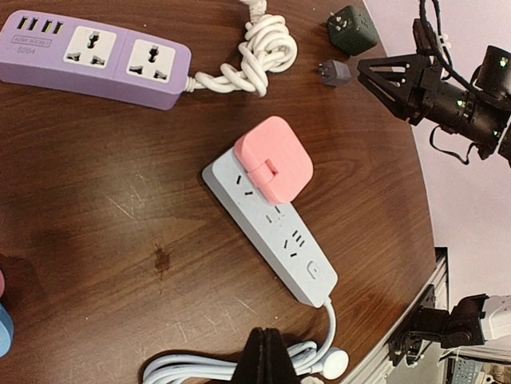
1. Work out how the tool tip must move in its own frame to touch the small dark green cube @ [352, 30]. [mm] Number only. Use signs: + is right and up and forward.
(125, 177, 330)
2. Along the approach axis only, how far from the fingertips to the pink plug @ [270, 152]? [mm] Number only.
145
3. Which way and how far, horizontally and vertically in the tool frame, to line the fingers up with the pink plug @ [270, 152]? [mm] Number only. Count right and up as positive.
(4, 34)
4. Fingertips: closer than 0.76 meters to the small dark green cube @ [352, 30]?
Yes.
